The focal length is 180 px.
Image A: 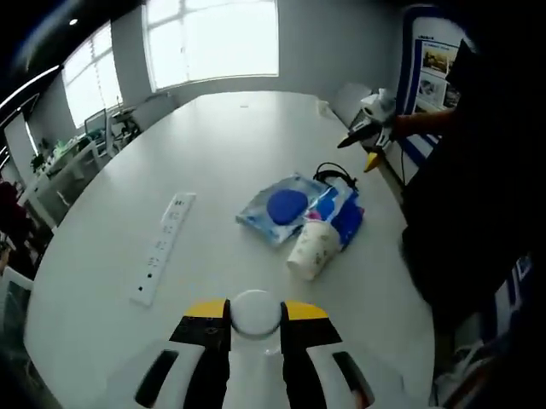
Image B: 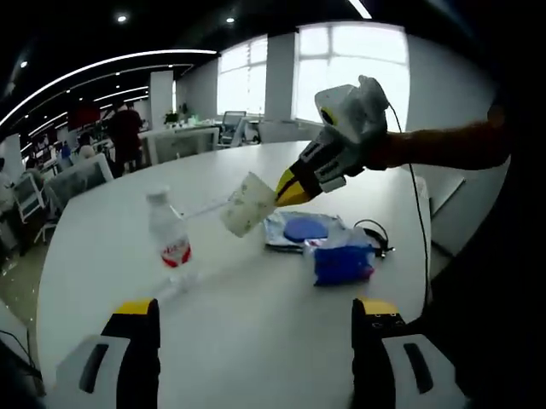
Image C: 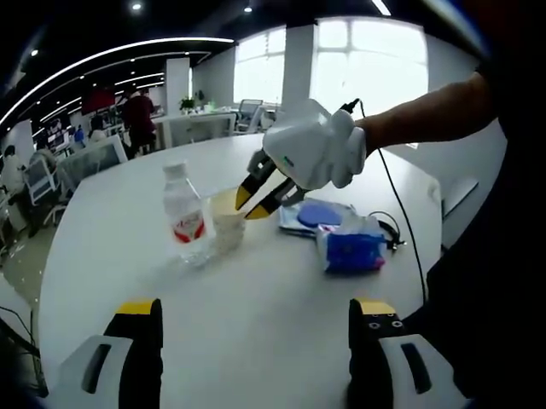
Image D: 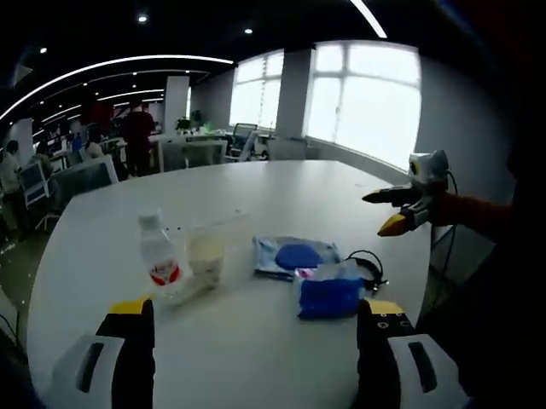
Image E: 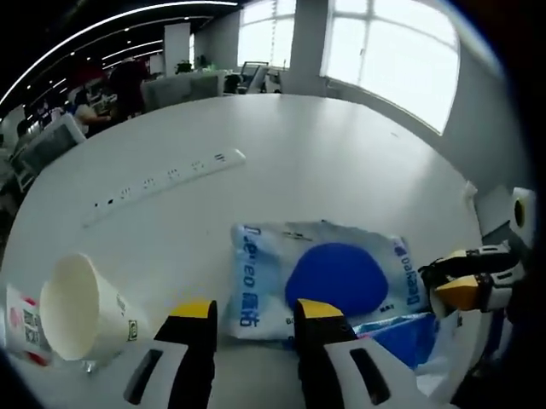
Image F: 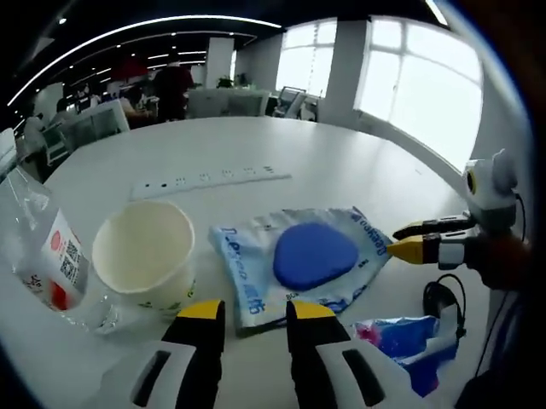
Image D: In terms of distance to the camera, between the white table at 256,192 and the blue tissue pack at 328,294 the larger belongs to the white table.
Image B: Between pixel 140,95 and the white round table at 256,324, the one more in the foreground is the white round table at 256,324.
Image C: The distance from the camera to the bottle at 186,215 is 23.5 centimeters.
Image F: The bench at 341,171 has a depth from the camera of 37.6 centimeters.
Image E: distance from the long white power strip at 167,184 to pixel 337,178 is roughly 28.0 centimeters
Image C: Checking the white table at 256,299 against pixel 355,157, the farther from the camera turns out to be the white table at 256,299.
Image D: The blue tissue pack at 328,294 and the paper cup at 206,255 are 22.6 centimeters apart.
